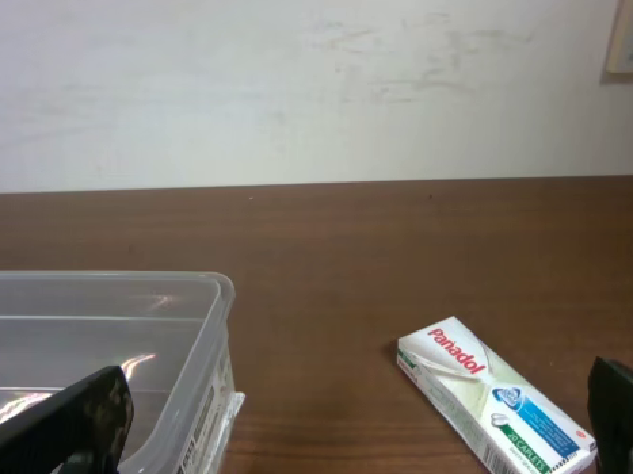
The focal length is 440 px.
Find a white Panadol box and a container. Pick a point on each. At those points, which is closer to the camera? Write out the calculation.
White Panadol box: at (518, 432), depth ≈ 23.9 cm
Container: at (18, 331), depth ≈ 29.3 cm
Depths: 23.9 < 29.3
Closer: white Panadol box
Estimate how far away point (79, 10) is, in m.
0.523
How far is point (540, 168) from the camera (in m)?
0.616
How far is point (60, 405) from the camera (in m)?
0.071
